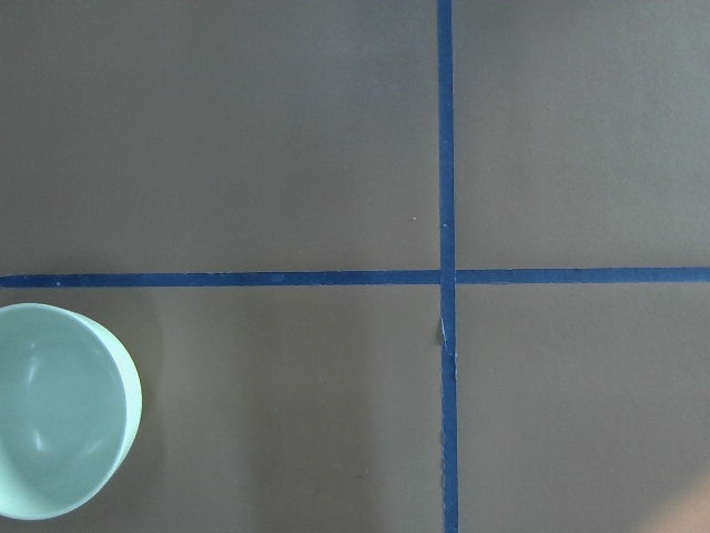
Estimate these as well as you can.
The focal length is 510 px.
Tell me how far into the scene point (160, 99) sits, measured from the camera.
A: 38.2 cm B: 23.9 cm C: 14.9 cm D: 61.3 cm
A
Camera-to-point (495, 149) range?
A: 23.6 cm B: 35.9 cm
B
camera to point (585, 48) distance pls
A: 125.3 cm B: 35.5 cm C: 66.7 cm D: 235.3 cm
B
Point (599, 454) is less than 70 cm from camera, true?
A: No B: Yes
B
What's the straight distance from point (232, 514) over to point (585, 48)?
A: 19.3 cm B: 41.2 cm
B
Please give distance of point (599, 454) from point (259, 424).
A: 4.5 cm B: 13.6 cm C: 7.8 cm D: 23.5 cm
D
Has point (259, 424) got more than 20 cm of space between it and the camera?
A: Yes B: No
A
